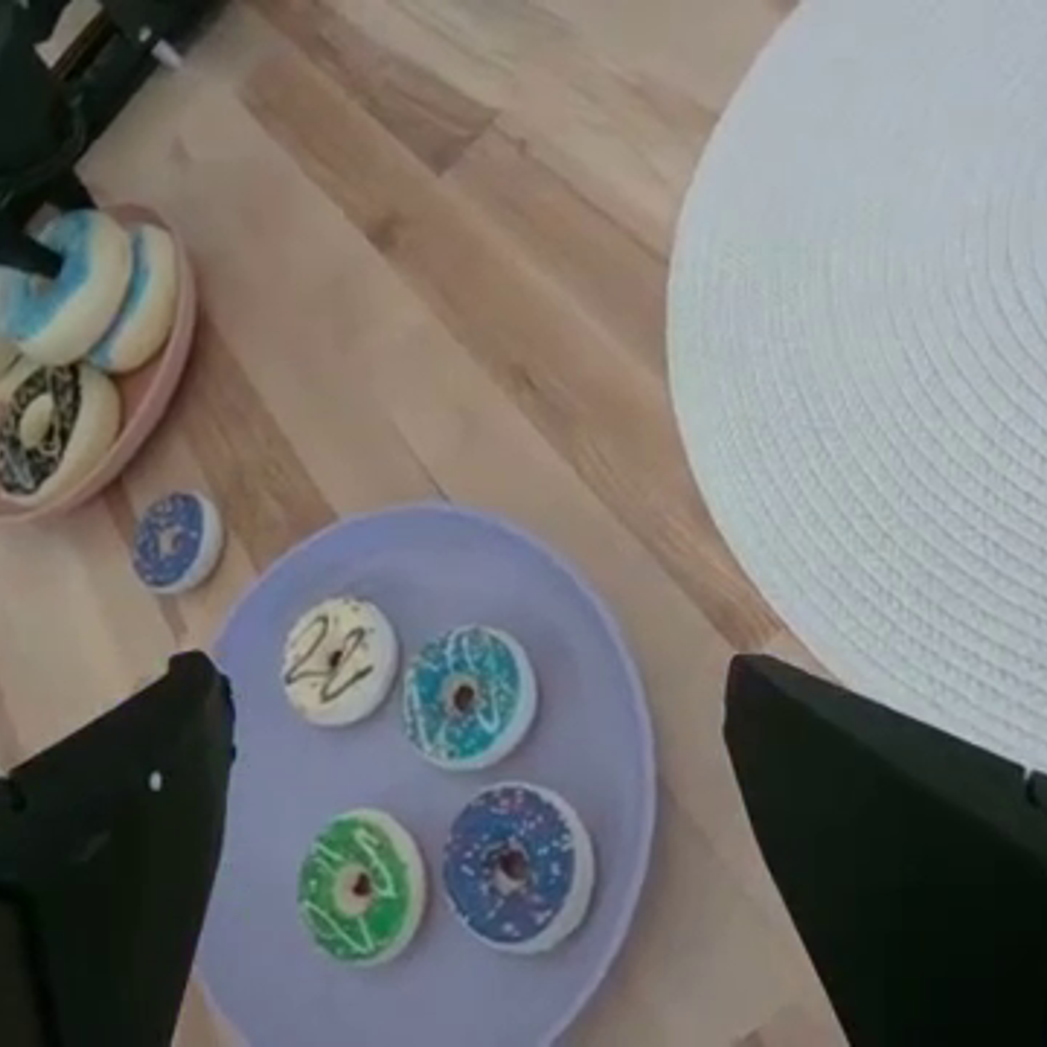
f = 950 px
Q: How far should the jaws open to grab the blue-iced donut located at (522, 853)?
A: That'd be about 1.9 in.
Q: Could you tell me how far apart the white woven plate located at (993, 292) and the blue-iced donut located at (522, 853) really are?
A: approx 8.7 in
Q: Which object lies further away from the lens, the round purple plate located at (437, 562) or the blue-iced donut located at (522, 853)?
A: the round purple plate
